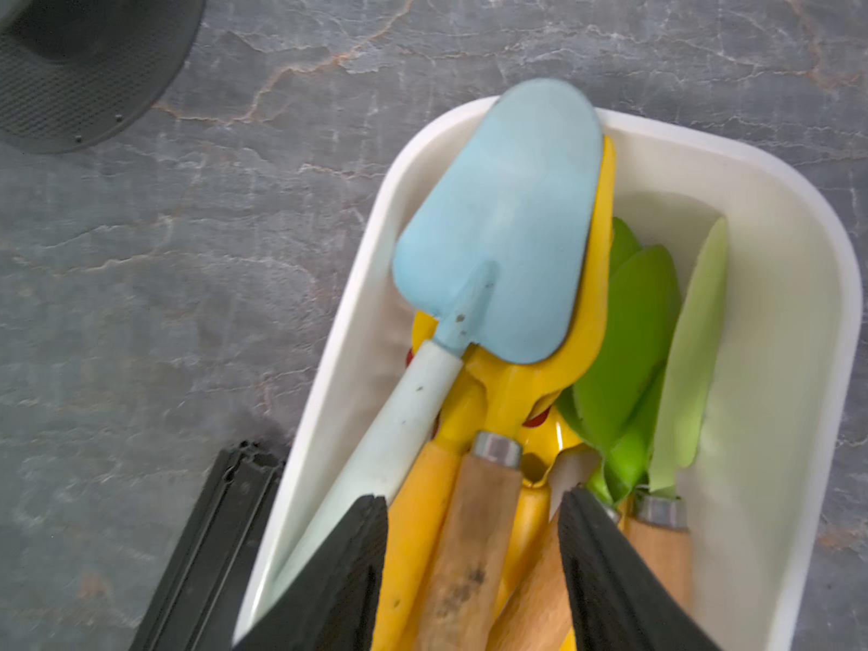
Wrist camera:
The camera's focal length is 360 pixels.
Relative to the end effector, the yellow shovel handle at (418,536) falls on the left.
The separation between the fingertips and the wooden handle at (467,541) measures 26mm.
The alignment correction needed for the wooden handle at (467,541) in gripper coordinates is 2mm to the left and 23mm down.
